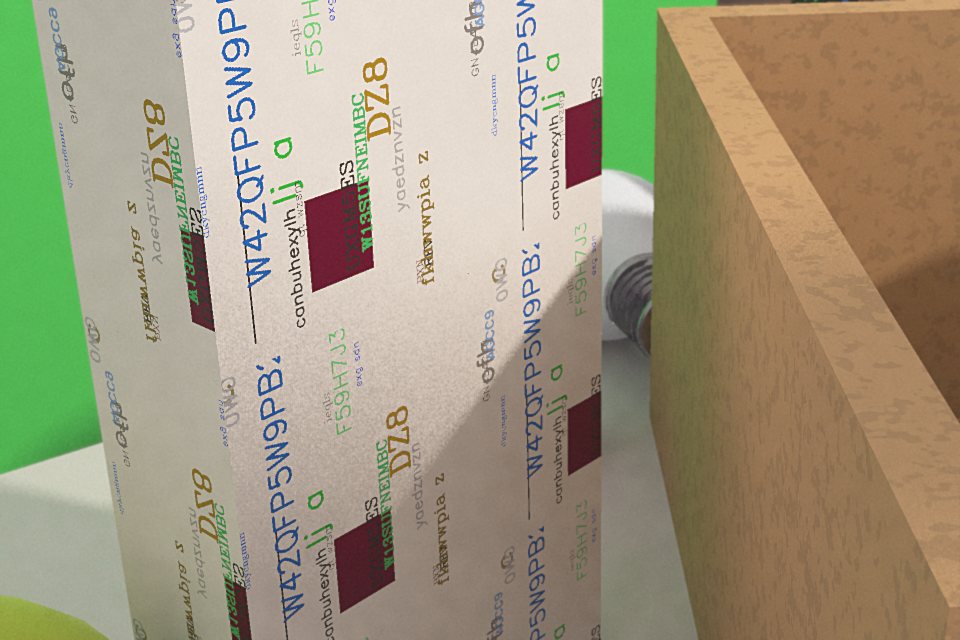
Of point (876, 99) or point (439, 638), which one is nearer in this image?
point (439, 638)

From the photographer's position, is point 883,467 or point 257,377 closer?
point 883,467

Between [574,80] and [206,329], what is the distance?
8.6 cm

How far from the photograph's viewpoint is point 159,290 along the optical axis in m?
0.228

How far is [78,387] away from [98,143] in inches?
20.34

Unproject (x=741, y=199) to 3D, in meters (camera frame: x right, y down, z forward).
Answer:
(0.046, -0.021, 0.256)

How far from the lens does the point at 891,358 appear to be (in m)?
0.191

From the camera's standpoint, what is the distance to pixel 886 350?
193mm

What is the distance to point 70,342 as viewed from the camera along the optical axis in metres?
0.710

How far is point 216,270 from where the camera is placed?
217mm

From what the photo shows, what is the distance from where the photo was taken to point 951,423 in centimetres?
17.5

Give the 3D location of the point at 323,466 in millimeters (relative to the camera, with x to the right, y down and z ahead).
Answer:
(-26, 25, 245)

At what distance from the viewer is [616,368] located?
45.8cm

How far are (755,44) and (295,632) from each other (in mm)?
199

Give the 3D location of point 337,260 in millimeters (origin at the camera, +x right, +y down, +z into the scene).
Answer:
(-23, -10, 235)

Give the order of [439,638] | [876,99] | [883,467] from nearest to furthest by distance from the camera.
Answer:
[883,467] < [439,638] < [876,99]

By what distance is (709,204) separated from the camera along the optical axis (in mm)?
295

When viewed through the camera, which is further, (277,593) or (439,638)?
(439,638)

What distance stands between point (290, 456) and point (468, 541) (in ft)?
0.178

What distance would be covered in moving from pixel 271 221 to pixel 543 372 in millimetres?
79

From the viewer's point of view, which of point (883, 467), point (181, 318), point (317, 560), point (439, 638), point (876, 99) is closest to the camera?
point (883, 467)

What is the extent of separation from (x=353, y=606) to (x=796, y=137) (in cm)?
18.7

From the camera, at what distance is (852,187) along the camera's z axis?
386mm
